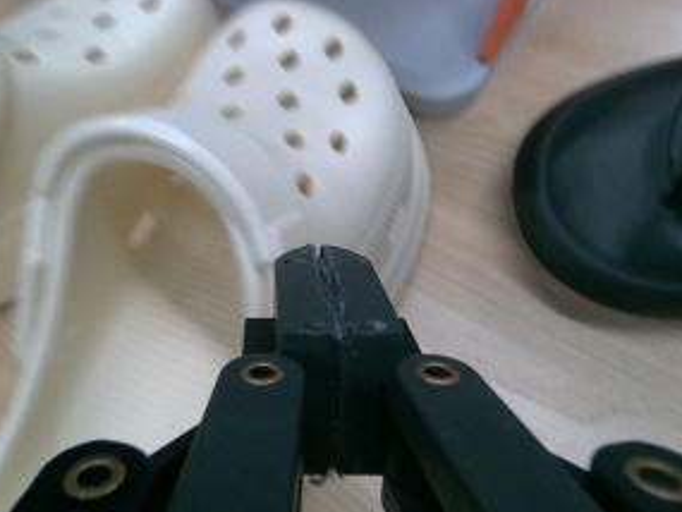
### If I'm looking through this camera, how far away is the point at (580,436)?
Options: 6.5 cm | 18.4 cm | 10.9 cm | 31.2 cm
18.4 cm

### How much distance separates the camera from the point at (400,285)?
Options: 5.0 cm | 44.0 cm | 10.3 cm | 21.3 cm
21.3 cm

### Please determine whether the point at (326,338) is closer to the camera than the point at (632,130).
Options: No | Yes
Yes

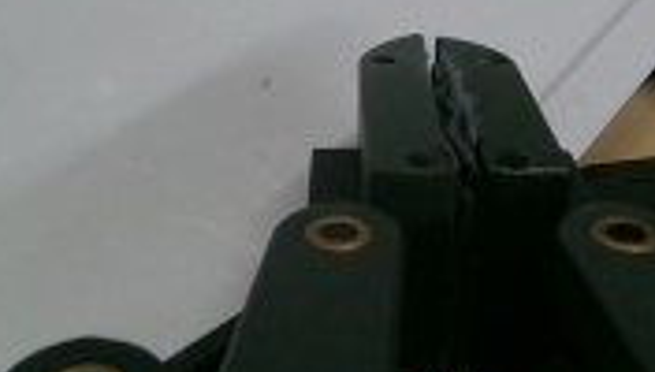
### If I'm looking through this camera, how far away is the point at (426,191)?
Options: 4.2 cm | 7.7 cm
7.7 cm

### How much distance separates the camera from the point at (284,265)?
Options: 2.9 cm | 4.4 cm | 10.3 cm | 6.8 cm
6.8 cm

